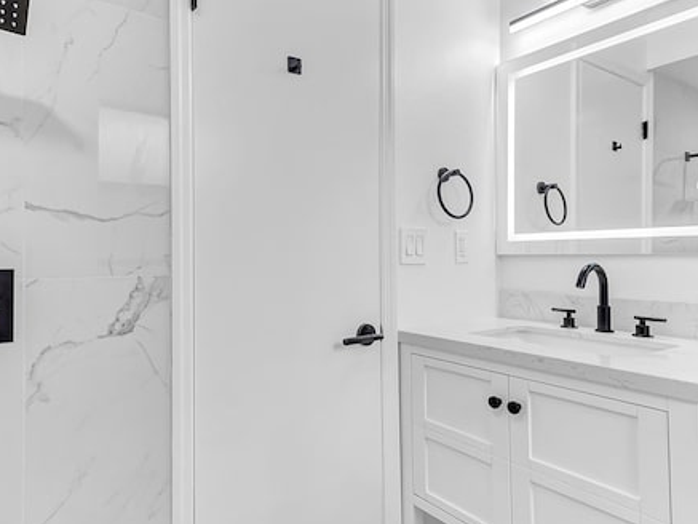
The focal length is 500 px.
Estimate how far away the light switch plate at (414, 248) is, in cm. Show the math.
Edges: (412, 227), (412, 264)
Actual size ≈ 12.5 cm
Size in the image = 264 - 227 = 37 px
Depth = focal length × actual size / size in the image = 500 × 12.5 / 37 = 168.9 cm
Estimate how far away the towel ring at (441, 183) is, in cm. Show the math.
Edges: (455, 168), (455, 220)
Actual size ≈ 17.9 cm
Size in the image = 220 - 168 = 52 px
Depth = focal length × actual size / size in the image = 500 × 17.9 / 52 = 172.1 cm
